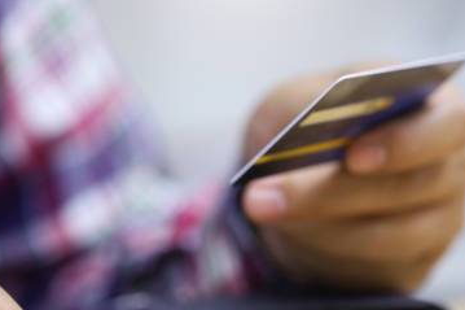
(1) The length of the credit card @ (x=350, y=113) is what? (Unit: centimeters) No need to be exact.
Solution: Maybe 8 centimeters.
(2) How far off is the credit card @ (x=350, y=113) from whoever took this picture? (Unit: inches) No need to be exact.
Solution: It's 20 inches away.
